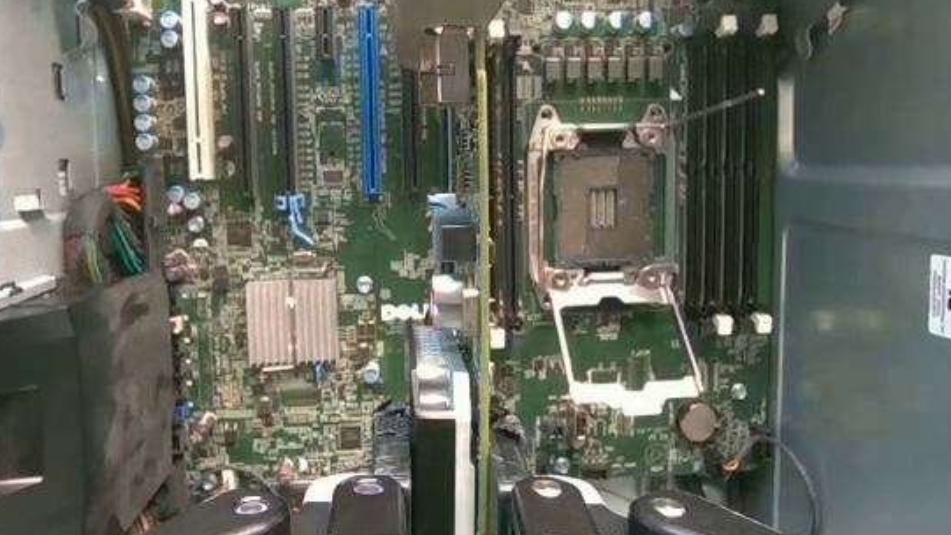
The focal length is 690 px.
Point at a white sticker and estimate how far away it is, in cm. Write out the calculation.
Pixel: (944, 300)
Endpoints: (946, 338), (949, 255)
Span in the image = sqrt((949 - 946)^2 + (338 - 255)^2) = 83 px
True span ≈ 3.0 cm
Distance from the camera = focal length * true span / span in the image = 690 * 3.0 / 83 = 24.9 cm
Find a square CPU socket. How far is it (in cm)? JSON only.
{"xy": [602, 205], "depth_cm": 35.0}
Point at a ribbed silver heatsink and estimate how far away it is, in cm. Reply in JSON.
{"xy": [292, 321], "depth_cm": 34.4}
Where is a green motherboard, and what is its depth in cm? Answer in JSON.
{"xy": [306, 143], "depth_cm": 34.2}
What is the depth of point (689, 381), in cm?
31.4
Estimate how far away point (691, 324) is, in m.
0.356
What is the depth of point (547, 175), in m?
0.349
